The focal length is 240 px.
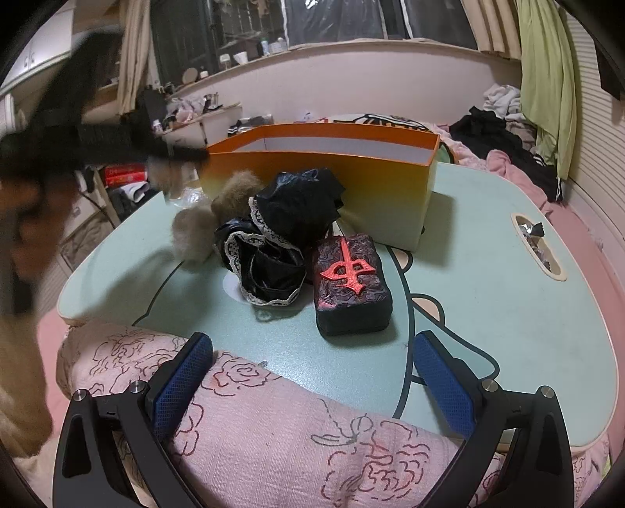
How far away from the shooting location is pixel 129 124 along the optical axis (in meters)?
0.088

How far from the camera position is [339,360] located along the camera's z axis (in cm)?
11.6

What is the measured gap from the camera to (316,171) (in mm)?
147

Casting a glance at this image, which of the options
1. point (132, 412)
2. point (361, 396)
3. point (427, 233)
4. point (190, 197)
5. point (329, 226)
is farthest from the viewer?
point (190, 197)

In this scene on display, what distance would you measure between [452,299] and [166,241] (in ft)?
0.871

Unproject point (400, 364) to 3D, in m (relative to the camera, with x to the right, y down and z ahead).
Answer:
(0.045, 0.050, 0.109)

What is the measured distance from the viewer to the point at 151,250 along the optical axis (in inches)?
8.48

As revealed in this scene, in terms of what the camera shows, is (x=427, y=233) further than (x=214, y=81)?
No

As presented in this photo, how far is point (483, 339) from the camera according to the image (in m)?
0.109

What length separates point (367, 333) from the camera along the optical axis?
126 mm

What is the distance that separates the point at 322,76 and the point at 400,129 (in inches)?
51.84

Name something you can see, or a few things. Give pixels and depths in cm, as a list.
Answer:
- red sign [350,281]: 11.9 cm
- orange box [387,189]: 15.0 cm
- pale green table [488,297]: 13.0 cm
- pink rose-print cloth [274,426]: 6.7 cm

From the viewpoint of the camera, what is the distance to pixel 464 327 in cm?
11.8

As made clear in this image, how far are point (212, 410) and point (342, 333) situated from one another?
0.254 ft

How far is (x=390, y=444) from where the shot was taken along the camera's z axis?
6.4 centimetres

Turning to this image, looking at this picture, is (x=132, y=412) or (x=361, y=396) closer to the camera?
(x=132, y=412)

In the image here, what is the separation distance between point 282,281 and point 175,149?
11.5cm

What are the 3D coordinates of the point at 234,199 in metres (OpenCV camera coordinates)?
(-0.060, -0.051, 0.175)
